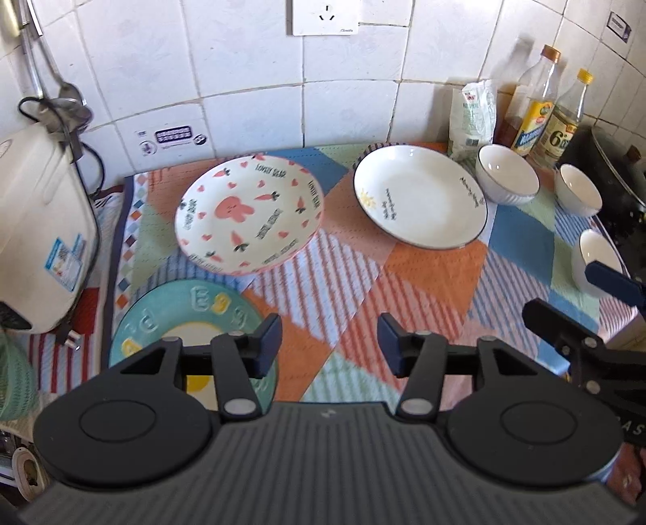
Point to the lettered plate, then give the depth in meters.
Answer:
[190,311], 0.318 meters

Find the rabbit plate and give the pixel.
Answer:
(249, 212)

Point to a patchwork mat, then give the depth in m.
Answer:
(355, 283), 0.361 m

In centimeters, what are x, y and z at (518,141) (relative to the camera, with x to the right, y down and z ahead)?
(35.2, -20.3, 44.5)

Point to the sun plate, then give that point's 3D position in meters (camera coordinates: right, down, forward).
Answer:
(420,194), at (0.142, -0.087, 0.433)

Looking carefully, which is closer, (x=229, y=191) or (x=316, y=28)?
(x=316, y=28)

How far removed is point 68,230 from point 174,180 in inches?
7.61

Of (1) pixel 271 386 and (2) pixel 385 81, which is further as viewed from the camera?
(2) pixel 385 81

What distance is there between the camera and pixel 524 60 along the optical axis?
0.36 metres

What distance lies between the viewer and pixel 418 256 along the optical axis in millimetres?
382

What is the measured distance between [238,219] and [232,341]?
1.073 feet

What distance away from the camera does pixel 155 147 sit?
413 mm

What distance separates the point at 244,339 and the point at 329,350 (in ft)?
0.76

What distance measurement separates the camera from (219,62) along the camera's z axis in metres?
0.32

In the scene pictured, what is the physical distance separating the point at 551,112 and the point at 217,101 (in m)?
0.57

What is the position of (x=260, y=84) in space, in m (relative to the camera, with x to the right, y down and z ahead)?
(-0.091, -0.234, 0.367)

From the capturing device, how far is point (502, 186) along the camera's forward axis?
14.98 inches

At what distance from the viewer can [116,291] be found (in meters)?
0.34

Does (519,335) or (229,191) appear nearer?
(519,335)

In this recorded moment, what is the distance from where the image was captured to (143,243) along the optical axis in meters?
0.38

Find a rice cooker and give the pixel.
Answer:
(40,234)

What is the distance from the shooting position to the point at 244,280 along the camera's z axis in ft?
1.16
